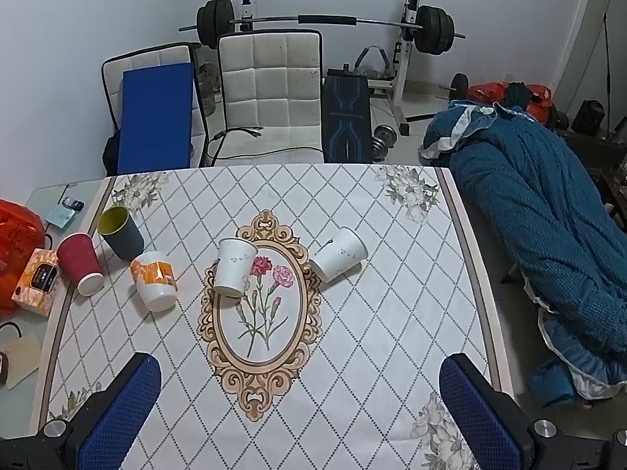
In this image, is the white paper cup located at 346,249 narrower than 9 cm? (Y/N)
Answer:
Y.
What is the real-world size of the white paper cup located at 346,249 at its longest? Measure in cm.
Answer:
9.6 cm.
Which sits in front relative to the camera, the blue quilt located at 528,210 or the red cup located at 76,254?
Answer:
The red cup.
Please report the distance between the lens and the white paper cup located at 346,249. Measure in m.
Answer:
0.572 m.
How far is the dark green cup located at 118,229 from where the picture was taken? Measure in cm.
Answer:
55.5 cm.
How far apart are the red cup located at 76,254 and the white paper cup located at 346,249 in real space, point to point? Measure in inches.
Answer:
20.6 in.
